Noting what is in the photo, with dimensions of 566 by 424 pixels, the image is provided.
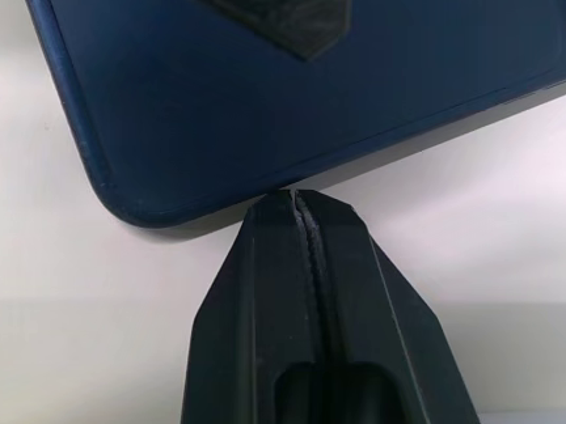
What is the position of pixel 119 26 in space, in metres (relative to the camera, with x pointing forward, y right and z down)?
(0.079, -0.026, -0.030)

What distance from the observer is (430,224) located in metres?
0.120

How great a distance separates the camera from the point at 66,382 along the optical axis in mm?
94

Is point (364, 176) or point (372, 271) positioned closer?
point (372, 271)

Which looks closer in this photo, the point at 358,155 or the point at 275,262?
the point at 275,262

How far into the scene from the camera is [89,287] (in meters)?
0.095

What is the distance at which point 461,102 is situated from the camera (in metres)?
0.109

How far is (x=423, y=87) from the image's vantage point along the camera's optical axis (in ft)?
0.342

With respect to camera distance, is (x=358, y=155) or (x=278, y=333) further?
(x=358, y=155)

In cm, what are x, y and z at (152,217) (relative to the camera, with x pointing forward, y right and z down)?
(8.9, -2.3, 0.1)

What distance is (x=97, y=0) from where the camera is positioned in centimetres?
7.8

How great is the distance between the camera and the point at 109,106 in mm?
81

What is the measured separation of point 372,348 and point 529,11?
0.309 ft

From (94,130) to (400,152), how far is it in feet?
0.220

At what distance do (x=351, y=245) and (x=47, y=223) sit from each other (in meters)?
0.056

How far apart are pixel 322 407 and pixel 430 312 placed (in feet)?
0.060

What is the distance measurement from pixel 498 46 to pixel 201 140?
0.070 meters

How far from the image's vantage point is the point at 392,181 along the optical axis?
0.386ft

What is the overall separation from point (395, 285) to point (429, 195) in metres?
0.055

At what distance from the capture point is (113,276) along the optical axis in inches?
3.76

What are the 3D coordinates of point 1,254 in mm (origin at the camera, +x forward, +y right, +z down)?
(91, -51, 8)
